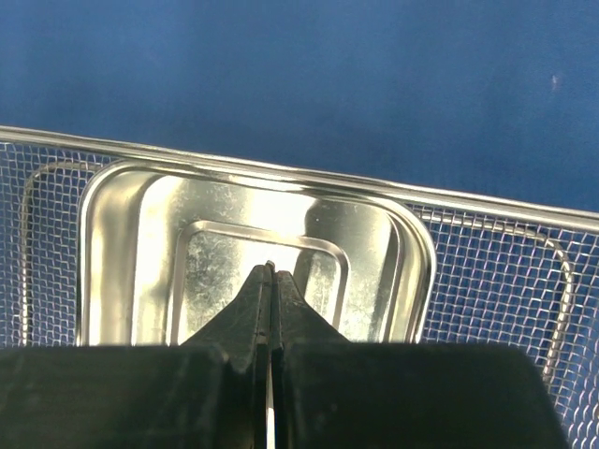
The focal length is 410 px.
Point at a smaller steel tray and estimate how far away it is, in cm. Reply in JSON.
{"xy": [181, 224], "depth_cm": 22.2}
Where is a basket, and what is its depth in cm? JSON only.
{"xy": [556, 282], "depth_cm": 19.9}
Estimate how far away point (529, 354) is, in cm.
20.9
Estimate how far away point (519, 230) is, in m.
0.20
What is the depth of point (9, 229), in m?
0.24
